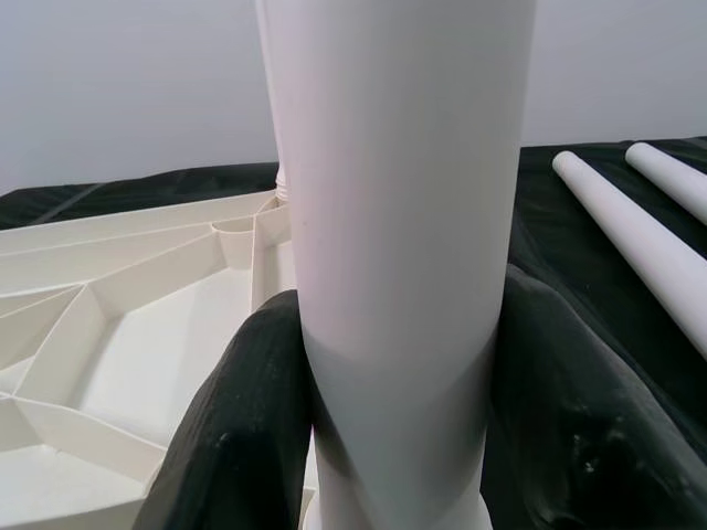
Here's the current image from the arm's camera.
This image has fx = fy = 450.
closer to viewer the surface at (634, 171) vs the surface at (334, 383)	the surface at (334, 383)
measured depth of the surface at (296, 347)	2.8 inches
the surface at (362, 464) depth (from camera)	3.0 inches
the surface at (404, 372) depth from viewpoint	2.7 inches
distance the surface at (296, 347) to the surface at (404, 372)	0.7 inches
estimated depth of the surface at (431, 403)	2.8 inches
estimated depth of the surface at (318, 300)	2.7 inches
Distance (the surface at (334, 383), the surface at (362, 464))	0.6 inches
